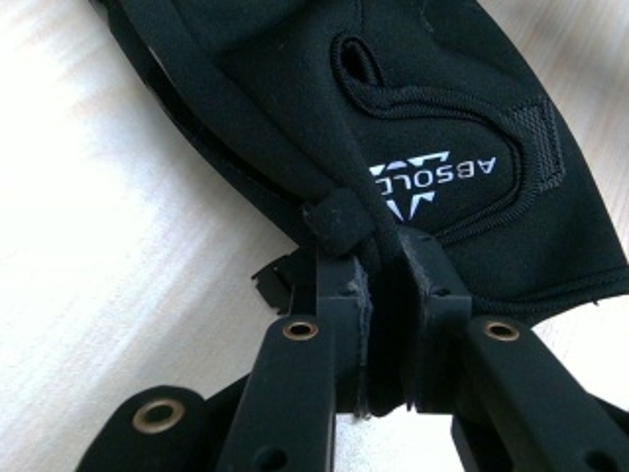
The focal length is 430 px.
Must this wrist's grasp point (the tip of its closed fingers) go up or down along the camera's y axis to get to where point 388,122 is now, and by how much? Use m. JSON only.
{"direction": "up", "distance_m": 0.031}

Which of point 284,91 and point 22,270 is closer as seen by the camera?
point 284,91

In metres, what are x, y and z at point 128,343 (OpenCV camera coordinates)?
(-0.048, 0.028, 0.113)

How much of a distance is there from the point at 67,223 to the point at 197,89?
0.060 meters

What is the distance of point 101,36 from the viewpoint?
140mm

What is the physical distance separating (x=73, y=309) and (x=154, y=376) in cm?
2.7

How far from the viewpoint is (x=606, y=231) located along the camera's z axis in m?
0.092

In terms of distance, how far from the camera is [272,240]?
130mm

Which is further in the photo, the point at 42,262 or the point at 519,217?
the point at 42,262

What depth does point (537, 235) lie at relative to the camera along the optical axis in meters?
0.093

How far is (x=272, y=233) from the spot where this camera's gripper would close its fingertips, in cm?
3.5

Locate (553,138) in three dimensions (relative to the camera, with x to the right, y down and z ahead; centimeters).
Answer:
(5.4, -2.2, 9.2)

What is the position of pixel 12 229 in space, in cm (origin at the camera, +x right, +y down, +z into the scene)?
(-7.9, -0.2, 11.6)

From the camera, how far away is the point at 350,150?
3.22 inches

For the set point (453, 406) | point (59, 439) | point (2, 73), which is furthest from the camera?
point (2, 73)

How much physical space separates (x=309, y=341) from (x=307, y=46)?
57mm

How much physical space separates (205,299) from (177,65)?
0.061 metres

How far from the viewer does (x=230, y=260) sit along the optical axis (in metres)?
0.126

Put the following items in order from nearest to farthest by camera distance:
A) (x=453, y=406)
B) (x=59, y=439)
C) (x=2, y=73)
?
(x=453, y=406) < (x=59, y=439) < (x=2, y=73)

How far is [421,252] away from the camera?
3.24 inches

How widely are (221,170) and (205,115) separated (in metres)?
0.014

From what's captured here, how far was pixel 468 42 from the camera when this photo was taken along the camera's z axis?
9.8 centimetres

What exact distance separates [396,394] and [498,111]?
2.53 inches

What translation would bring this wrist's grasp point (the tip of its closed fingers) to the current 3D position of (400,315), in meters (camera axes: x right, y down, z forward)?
(0.002, 0.008, -0.028)

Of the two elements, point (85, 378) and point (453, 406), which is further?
point (85, 378)

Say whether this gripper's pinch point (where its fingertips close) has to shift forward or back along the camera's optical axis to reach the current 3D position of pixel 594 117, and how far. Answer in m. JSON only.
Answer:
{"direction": "forward", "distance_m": 0.069}

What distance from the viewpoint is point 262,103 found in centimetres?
8.5
